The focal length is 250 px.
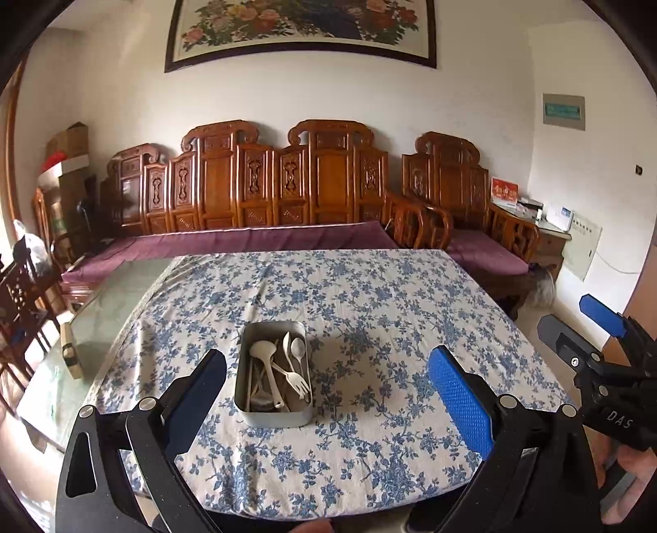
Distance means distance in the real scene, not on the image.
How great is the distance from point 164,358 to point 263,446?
301 mm

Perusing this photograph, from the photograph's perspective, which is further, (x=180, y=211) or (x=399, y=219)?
(x=180, y=211)

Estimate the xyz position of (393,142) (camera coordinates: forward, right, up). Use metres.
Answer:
(1.421, 0.424, 0.885)

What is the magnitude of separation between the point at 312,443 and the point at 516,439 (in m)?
0.362

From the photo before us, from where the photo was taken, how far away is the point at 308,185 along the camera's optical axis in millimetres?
1437

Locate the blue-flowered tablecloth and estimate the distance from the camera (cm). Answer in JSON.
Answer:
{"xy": [390, 312], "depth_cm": 62.5}

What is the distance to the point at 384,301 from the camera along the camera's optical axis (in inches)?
26.23

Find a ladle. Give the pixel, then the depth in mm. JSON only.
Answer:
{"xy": [263, 357], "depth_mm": 452}

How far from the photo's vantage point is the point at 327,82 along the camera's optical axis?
3.972 ft

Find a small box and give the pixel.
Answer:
(70, 349)

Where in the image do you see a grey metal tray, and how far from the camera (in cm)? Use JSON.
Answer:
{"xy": [273, 416], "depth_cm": 33.0}

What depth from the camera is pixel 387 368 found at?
470mm

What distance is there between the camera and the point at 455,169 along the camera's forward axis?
4.791 ft

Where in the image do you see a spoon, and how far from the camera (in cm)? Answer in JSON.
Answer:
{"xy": [298, 349], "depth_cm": 49.1}

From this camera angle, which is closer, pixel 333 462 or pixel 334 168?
pixel 333 462

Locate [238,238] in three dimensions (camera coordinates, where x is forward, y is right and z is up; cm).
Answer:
(131.2, -49.2, 22.6)

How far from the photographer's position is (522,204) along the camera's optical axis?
1489 millimetres

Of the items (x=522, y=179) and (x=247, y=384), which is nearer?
(x=247, y=384)

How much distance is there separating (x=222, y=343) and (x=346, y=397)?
28.9 cm

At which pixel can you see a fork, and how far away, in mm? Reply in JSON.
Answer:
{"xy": [298, 381], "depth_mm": 407}

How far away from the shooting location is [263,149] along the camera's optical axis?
1346mm

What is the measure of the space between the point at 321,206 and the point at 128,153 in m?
1.475

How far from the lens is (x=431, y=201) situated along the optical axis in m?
1.521
